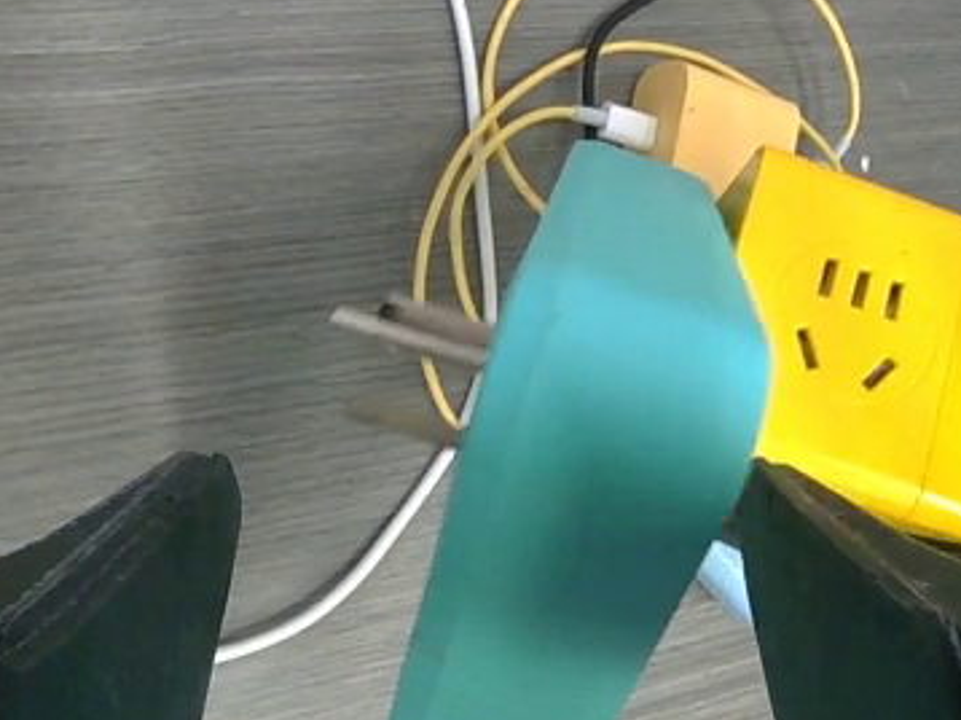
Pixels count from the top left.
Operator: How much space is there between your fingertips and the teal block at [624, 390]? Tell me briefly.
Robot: Looks like 3.4 cm.
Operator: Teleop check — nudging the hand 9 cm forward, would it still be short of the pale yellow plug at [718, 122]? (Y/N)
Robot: Y
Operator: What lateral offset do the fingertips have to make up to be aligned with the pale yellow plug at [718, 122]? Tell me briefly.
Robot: Something like 6.3 cm right.
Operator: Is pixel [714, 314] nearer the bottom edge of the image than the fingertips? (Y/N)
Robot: N.
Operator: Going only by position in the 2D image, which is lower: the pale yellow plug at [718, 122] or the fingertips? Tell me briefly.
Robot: In the 2D image, the fingertips appear lower than the pale yellow plug at [718, 122].
